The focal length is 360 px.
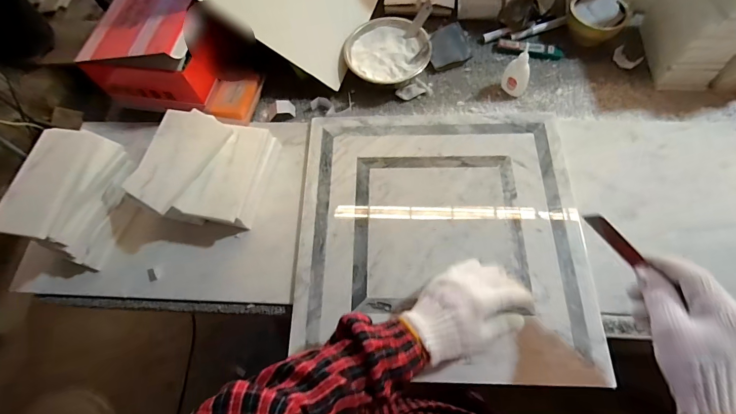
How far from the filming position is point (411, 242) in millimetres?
501

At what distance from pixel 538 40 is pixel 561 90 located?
0.415ft

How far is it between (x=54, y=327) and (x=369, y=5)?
1.417 meters

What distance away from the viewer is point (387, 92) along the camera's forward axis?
2.065 feet

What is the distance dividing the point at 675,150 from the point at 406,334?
51.0 centimetres

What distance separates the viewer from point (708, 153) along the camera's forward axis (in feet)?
1.775

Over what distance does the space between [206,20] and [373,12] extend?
301 millimetres

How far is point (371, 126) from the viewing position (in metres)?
0.576

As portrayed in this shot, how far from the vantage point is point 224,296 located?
0.508 metres

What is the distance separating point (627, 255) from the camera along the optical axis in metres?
0.364

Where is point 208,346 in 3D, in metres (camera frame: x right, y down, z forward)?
(-0.538, 0.471, 1.201)

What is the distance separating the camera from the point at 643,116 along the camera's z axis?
0.579 metres

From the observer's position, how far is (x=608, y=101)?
599 millimetres

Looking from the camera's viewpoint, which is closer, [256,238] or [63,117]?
[256,238]

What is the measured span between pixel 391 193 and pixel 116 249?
16.11 inches

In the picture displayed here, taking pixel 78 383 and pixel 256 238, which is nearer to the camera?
pixel 256 238

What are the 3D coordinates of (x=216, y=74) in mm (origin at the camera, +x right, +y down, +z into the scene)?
(-264, -231, 620)

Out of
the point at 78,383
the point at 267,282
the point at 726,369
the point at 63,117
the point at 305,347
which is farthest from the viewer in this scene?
the point at 63,117

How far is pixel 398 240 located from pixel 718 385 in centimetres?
33.6

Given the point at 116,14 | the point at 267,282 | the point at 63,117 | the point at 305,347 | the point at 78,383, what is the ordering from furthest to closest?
the point at 63,117 → the point at 78,383 → the point at 116,14 → the point at 267,282 → the point at 305,347

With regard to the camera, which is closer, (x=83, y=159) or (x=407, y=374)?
(x=407, y=374)

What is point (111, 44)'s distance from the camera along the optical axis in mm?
535

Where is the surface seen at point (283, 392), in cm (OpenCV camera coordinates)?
(-7.4, 16.2, 31.1)
